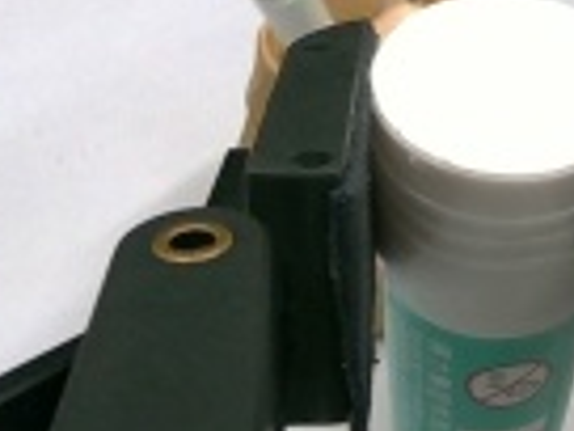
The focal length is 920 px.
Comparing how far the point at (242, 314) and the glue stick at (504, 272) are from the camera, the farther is the glue stick at (504, 272).
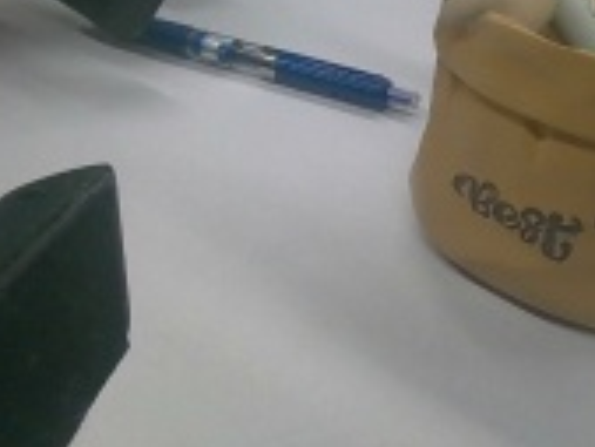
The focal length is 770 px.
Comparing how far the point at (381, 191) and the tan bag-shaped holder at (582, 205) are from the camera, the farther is the point at (381, 191).
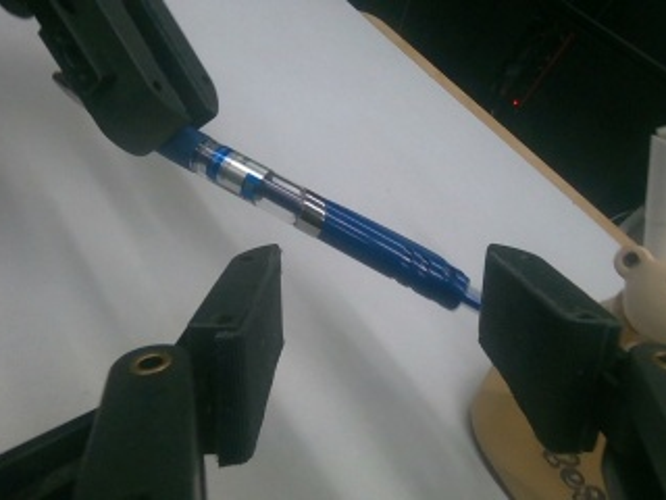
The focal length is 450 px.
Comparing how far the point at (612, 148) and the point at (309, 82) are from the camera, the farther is the point at (612, 148).
